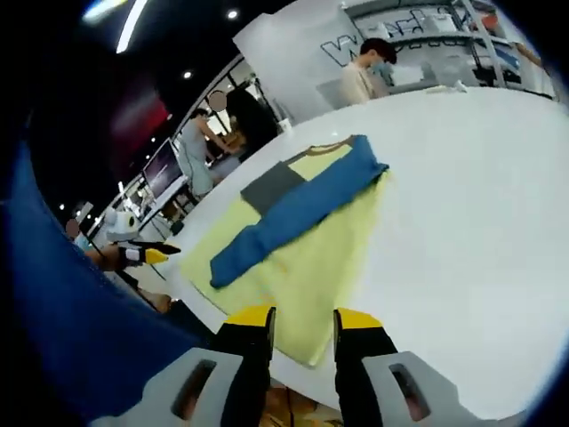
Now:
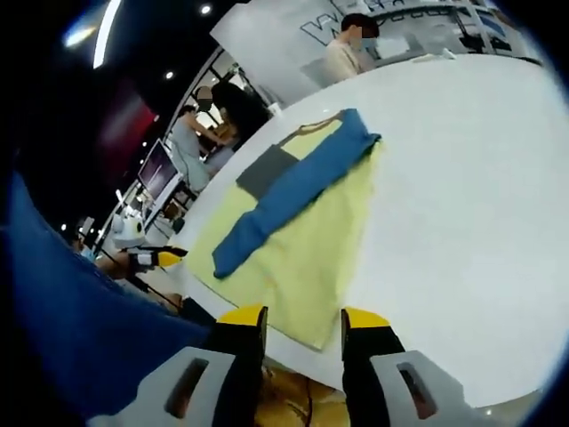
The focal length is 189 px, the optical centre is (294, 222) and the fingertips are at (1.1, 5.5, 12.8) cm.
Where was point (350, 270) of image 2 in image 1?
[349, 293]
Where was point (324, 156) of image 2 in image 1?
[331, 179]
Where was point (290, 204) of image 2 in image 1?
[294, 223]
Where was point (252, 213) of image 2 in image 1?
[255, 228]
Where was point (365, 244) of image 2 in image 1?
[366, 270]
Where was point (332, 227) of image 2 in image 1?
[335, 251]
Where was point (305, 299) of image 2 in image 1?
[302, 317]
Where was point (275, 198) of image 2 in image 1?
[279, 216]
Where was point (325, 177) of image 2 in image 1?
[331, 201]
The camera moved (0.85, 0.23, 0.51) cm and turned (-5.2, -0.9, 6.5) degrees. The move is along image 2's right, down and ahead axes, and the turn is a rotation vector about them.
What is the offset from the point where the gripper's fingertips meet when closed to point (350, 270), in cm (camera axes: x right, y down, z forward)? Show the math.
In image 1: (349, 293)
Lens distortion: small
With the camera's turn undone = (349, 293) rotated by (5.2, 0.9, -6.5) degrees = (357, 268)
Disparity in x = 357 - 350 = 7 px, too small to triangulate
Depth by eye ~ 14.2 cm
Right of the camera ~ 4.5 cm
Down from the camera ~ 3.9 cm
Offset = (right, down, depth) - fingertips = (4.5, 3.9, 14.2) - (1.1, 5.5, 12.8) = (3.4, -1.6, 1.4) cm
If I closed now, would that point be between the fingertips? maybe
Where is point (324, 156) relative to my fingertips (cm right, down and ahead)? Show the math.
In image 1: (331, 179)
Lens distortion: small
With the camera's turn undone = (331, 179) rotated by (5.2, 0.9, -6.5) degrees = (329, 156)
Disparity in x = 329 - 324 = 5 px, too small to triangulate
Depth by eye ~ 27.9 cm
Right of the camera ~ 4.6 cm
Down from the camera ~ -10.3 cm
Offset = (right, down, depth) - fingertips = (4.6, -10.3, 27.9) - (1.1, 5.5, 12.8) = (3.5, -15.8, 15.1) cm
If I closed now, would that point be between the fingertips? no
